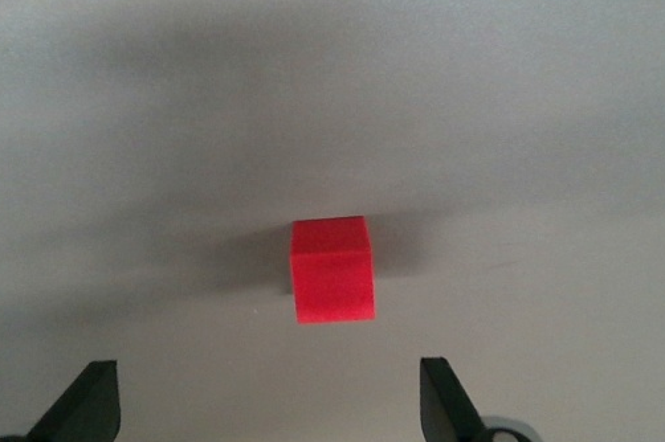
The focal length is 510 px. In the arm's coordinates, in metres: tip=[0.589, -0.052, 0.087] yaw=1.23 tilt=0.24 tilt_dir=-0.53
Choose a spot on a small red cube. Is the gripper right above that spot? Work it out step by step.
Small red cube: pixel (334, 270)
Spot straight below the gripper: (288, 236)
Gap right in the image ≈ 0.022 m
Gap up in the image ≈ -0.001 m
Image right, in the arm's axes = (cos(yaw), sin(yaw)) = (cos(1.23), sin(1.23)) = (0.334, 0.942)
Image up, in the arm's axes = (-sin(yaw), cos(yaw)) = (-0.942, 0.334)
Move = gap right × image right + gap up × image up = 0.022 × (0.334, 0.942) + (-0.001) × (-0.942, 0.334) = (0.008, 0.020) m
Goal = tip + move = (0.589, -0.052) + (0.008, 0.020) = (0.597, -0.032) m
Length of the move = √(0.008² + 0.020²) = 0.022 m
Lined up (within 0.02 m)? 0.022 ≥ 0.02, so no
